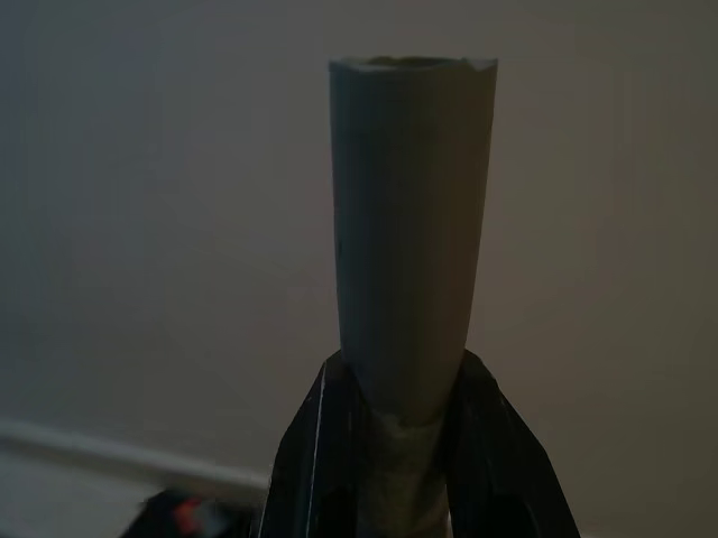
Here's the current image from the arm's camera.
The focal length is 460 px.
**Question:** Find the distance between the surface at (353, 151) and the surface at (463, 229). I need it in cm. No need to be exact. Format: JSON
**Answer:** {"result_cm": 2}

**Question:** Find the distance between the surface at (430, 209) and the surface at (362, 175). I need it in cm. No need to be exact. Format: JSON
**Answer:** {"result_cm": 1}

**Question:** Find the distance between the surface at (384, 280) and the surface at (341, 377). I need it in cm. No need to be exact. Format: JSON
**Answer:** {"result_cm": 2}

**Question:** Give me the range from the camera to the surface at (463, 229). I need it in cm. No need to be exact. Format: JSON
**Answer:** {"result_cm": 7}

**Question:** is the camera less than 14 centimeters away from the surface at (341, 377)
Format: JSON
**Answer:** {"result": true}

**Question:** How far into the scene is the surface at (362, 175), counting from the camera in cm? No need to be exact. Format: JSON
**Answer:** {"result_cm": 6}

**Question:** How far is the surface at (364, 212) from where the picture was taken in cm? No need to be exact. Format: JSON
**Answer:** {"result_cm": 7}

